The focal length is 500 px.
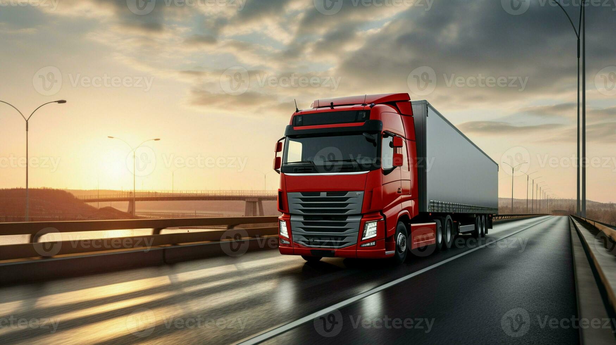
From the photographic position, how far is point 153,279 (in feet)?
30.1

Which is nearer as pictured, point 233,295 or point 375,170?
point 233,295

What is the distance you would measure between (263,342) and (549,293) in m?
5.42

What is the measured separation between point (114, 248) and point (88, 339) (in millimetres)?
6655

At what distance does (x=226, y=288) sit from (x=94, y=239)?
4.22 m

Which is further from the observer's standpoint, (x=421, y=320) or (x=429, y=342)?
(x=421, y=320)

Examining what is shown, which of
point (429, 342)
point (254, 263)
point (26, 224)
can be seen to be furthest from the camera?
point (254, 263)

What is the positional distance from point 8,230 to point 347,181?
6605 mm

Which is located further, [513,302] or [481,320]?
[513,302]

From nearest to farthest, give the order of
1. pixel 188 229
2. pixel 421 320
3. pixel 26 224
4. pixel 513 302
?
pixel 421 320 → pixel 513 302 → pixel 26 224 → pixel 188 229

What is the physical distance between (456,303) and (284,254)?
4.72 m

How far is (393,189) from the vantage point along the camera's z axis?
10.8 metres

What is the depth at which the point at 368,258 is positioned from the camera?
1062 centimetres

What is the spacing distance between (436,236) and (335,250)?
506cm

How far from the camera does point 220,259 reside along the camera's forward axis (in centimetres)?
1252

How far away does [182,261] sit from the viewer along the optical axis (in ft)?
40.1

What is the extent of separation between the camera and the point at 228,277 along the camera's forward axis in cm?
944

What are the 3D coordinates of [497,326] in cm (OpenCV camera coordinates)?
(219, 179, 576)

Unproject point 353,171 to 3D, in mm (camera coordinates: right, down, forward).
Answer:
(939, -18, 10273)

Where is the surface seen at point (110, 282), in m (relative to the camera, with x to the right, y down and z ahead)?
(-3.48, 1.94, 8.75)

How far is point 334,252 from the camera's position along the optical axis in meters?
10.3

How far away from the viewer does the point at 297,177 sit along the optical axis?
35.1ft

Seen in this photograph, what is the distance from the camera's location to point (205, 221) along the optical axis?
1464 centimetres
